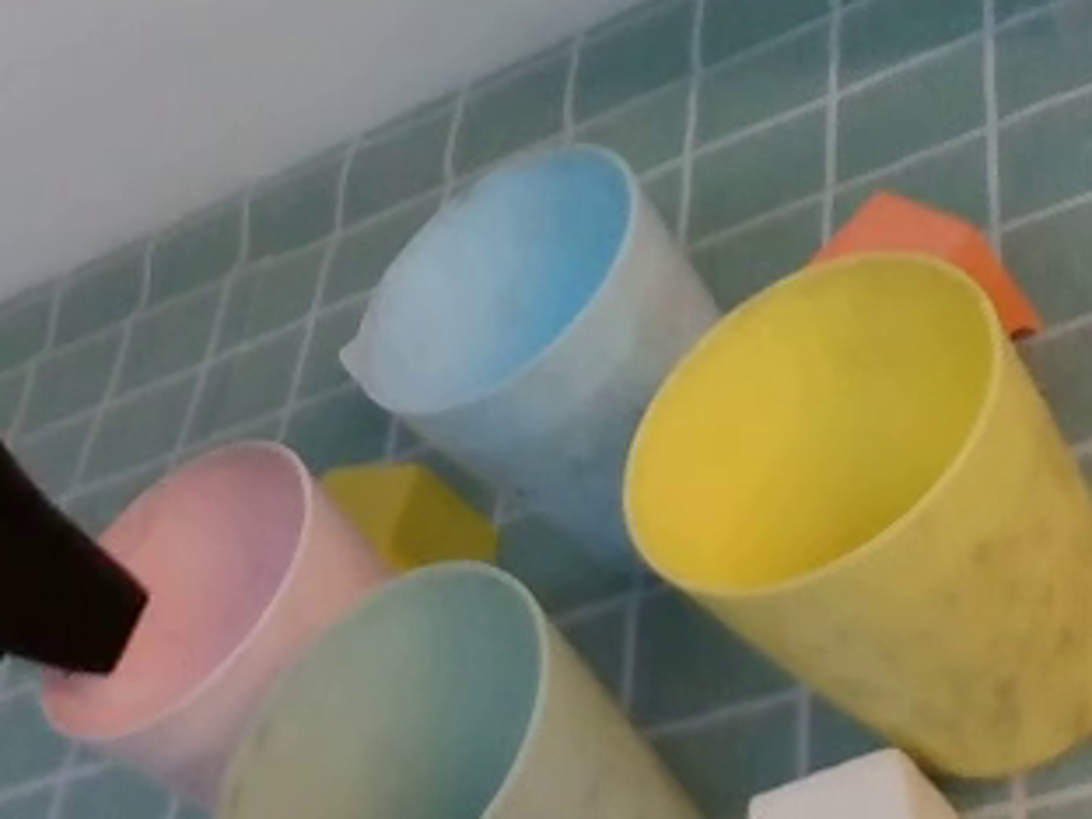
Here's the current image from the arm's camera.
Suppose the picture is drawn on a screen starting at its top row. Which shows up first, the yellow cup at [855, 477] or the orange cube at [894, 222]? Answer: the orange cube
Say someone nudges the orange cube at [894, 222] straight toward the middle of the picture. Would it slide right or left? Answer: left
